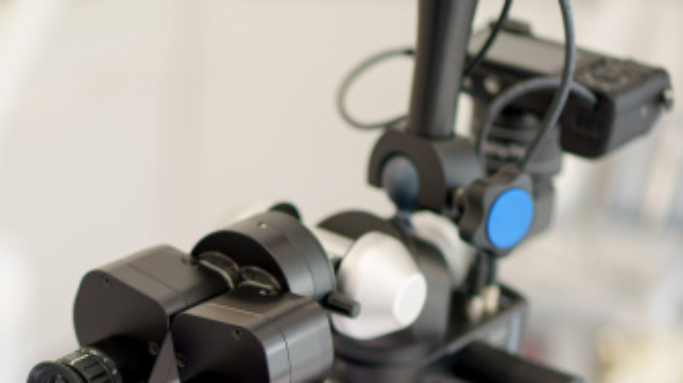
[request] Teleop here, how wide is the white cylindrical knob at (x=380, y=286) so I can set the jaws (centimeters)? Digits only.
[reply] 5.3
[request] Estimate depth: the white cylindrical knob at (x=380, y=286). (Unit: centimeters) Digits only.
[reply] 97.1
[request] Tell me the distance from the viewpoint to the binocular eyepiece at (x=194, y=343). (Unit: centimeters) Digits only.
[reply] 93.4
